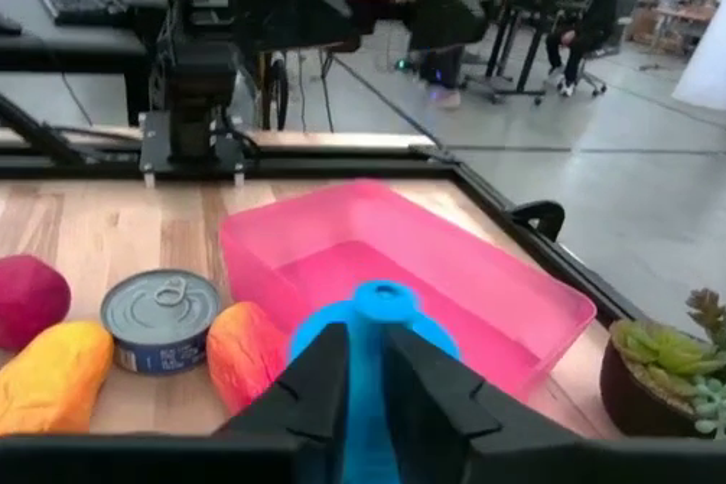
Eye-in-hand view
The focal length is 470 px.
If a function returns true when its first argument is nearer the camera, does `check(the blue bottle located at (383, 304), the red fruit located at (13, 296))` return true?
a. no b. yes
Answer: b
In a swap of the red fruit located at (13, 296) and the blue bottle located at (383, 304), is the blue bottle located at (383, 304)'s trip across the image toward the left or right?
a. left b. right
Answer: a
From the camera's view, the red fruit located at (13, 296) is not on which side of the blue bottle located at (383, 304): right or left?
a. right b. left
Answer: a
